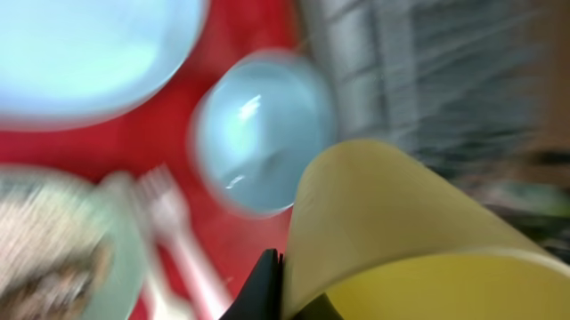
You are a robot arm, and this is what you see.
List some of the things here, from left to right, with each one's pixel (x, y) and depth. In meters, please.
light blue plate: [65, 64]; 0.169 m
plate of food: [69, 250]; 0.174 m
light blue plate: [117, 299]; 0.181 m
white fork: [162, 304]; 0.222 m
white fork: [169, 210]; 0.222 m
light blue bowl: [258, 130]; 0.266 m

